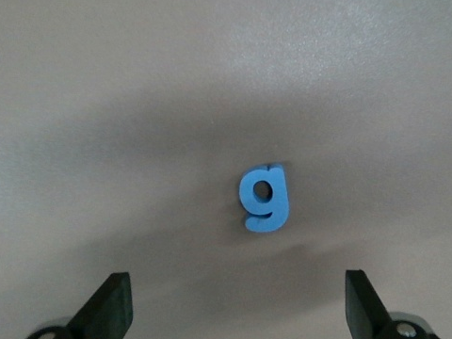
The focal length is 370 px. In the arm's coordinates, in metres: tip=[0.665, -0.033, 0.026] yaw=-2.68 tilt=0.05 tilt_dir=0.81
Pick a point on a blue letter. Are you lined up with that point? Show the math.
Blue letter: pixel (267, 217)
Spot straight below the gripper: (244, 250)
Gap right in the image ≈ 0.013 m
Gap up in the image ≈ 0.019 m
Image right, in the arm's axes = (cos(yaw), sin(yaw)) = (cos(-2.68), sin(-2.68)) = (-0.895, -0.445)
Image up, in the arm's axes = (-sin(yaw), cos(yaw)) = (0.445, -0.895)
Move = gap right × image right + gap up × image up = 0.013 × (-0.895, -0.445) + 0.019 × (0.445, -0.895) = (-0.003, -0.023) m
New position = tip + move = (0.665, -0.033) + (-0.003, -0.023) = (0.662, -0.056) m
Distance to move = √((-0.003)² + (-0.023)²) = 0.023 m
Lined up (within 0.02 m)? 0.023 ≥ 0.02, so no
